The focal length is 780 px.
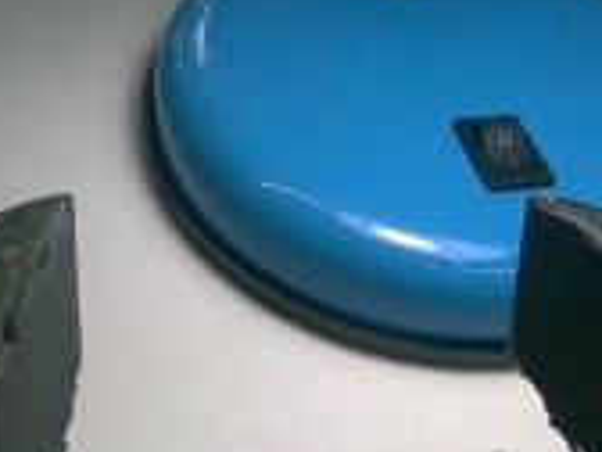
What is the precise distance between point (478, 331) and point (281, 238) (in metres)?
0.04

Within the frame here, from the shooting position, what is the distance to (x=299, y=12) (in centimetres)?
19.9

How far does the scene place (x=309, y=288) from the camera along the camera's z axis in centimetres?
16.2

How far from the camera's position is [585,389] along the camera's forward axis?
3.42 inches

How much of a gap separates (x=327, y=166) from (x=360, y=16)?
5.5cm

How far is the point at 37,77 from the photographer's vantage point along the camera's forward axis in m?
0.20

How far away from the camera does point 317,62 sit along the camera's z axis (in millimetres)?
187

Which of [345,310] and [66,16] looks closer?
[345,310]

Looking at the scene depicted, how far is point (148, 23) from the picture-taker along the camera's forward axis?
226 mm

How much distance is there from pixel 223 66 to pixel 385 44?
0.04 m

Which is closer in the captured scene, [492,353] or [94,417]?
[94,417]

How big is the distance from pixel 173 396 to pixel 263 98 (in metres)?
0.07

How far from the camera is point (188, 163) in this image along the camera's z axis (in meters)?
0.17

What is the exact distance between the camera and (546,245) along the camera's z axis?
0.10 m

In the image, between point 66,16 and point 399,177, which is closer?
point 399,177

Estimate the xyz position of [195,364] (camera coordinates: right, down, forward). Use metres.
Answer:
(-0.022, 0.028, 0.156)

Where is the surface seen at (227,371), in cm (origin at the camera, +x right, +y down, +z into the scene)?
(-1.5, 2.9, 15.7)

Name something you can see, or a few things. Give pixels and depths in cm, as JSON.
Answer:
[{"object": "black rocker switch", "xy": [503, 152], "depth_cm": 17.4}]
